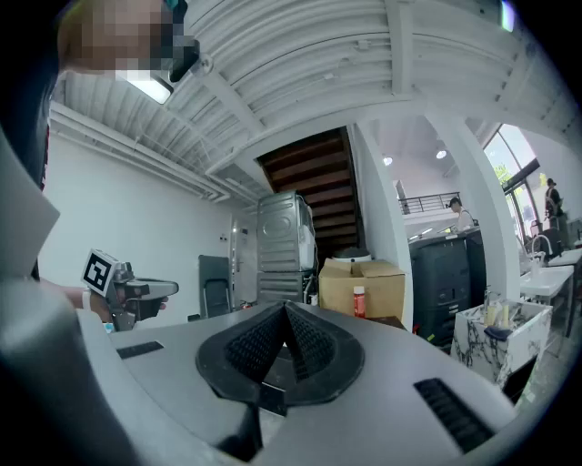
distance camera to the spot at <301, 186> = 2.10 meters.
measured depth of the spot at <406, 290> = 0.79 meters.
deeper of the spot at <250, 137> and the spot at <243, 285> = The spot at <243, 285>.
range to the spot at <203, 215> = 2.29 meters.
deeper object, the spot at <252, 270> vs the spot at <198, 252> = The spot at <252, 270>.
